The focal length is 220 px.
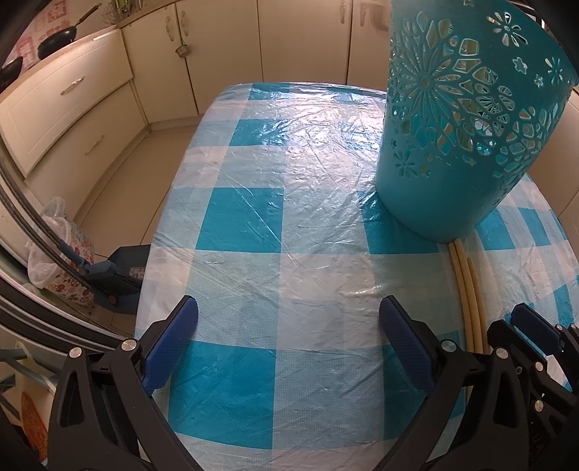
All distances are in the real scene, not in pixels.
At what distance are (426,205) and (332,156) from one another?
97 mm

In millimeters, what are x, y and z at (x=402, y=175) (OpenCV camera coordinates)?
(72, -38, 124)

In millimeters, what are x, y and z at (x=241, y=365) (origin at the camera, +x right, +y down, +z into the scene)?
(-23, 65, 97)

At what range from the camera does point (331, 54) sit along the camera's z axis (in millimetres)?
682

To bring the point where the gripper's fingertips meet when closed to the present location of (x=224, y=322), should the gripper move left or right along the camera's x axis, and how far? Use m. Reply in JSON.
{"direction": "left", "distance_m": 0.034}

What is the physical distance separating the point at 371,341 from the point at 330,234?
71 mm

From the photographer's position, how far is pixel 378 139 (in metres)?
0.206

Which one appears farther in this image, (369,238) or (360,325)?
(369,238)

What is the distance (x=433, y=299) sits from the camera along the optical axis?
113 mm

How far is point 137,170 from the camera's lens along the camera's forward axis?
88.8 centimetres

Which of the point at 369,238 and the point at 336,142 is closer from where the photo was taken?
the point at 369,238

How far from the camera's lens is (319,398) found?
8.6 centimetres

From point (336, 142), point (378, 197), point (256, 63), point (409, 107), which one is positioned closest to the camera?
point (409, 107)

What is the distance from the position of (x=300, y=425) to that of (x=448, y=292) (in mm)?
118

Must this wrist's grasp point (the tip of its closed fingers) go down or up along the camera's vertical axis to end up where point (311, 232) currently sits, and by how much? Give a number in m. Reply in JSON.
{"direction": "up", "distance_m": 0.036}

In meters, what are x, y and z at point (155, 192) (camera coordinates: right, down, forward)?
(-0.539, -0.174, 0.788)

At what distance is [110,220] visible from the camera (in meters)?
0.724

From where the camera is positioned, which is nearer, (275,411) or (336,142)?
(275,411)

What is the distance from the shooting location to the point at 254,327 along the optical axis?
109mm

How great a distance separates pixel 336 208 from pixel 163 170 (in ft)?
3.171

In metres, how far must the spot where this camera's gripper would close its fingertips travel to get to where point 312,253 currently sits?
0.029

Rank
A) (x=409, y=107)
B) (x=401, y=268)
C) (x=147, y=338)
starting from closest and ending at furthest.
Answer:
(x=147, y=338) < (x=409, y=107) < (x=401, y=268)

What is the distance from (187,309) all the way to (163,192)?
0.843 meters

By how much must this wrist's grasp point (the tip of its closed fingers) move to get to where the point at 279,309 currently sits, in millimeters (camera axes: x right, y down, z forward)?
(-4, 5, -16)

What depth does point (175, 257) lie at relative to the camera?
0.433 feet

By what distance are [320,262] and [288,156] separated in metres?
0.104

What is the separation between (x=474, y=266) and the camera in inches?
4.82
